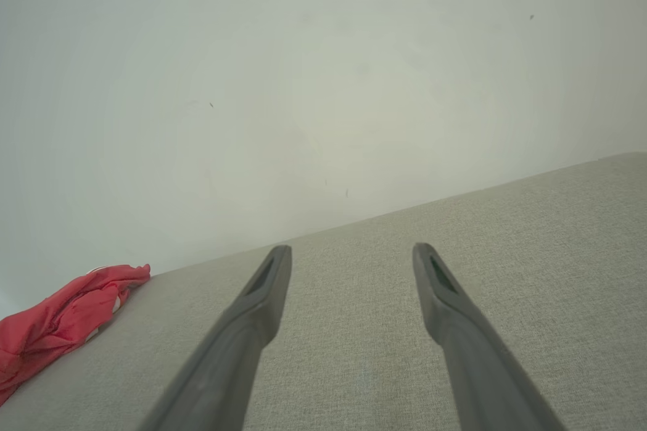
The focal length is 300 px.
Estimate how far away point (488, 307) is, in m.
0.243
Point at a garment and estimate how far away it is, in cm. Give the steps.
Position in the image: (40, 333)
Opposite edges: (37, 304), (72, 349)
Size in the image = sqrt((72 - 37)^2 + (349 - 304)^2) = 57 px
Real size: about 7.7 cm
Distance = focal length * real size / size in the image = 300 * 7.7 / 57 = 40.5 cm
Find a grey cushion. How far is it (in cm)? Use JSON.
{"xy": [599, 251], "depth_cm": 25.8}
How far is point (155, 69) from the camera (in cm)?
54.1
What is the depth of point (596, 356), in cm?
18.7
